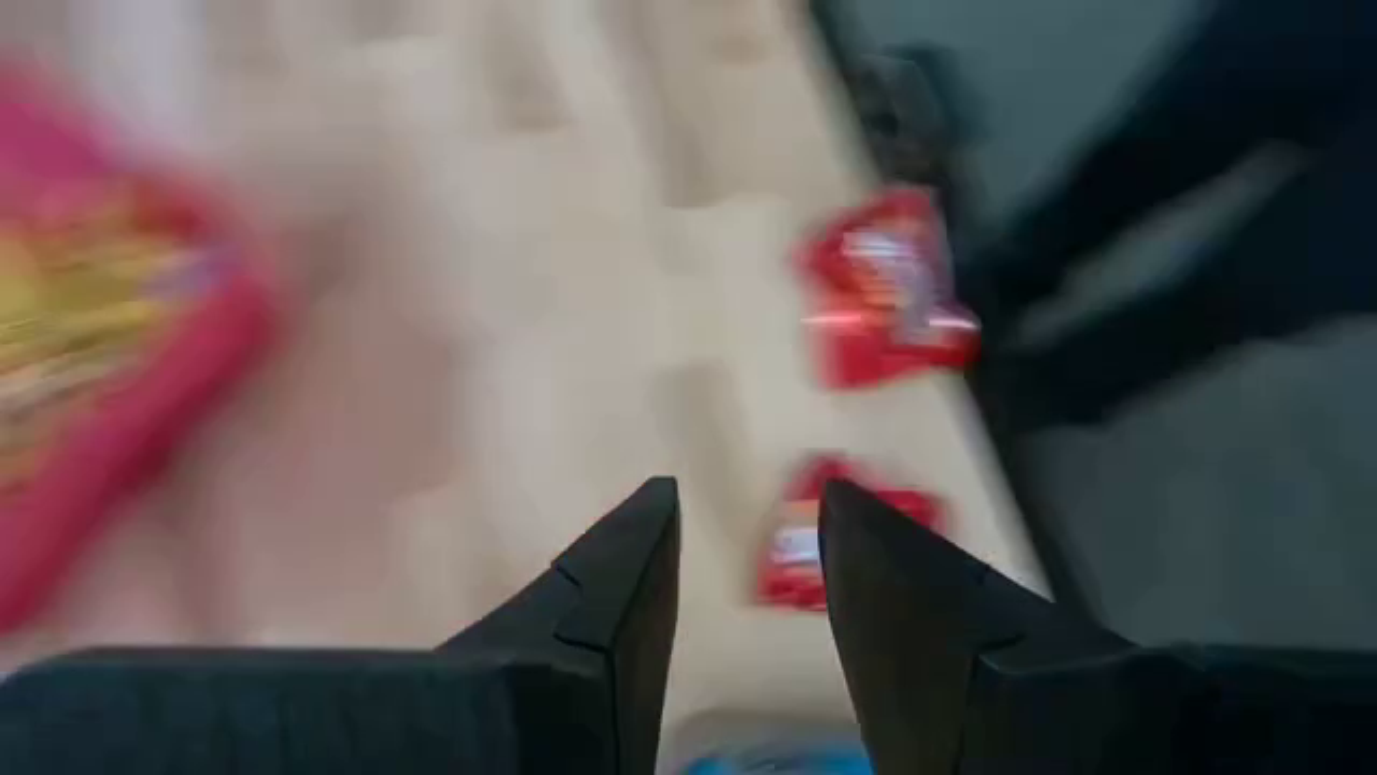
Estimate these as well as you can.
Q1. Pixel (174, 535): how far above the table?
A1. 0.0 cm

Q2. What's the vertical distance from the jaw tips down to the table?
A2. 18.9 cm

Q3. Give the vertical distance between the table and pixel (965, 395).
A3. 0.0 cm

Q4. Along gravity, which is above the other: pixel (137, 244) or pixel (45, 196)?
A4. Pixel (137, 244)

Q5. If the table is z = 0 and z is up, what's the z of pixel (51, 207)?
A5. 1.8 cm

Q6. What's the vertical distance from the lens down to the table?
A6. 29.8 cm

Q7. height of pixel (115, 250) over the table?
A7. 3.6 cm

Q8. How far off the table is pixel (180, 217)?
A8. 3.4 cm

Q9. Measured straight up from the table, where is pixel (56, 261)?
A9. 3.0 cm

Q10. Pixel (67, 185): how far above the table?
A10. 1.8 cm

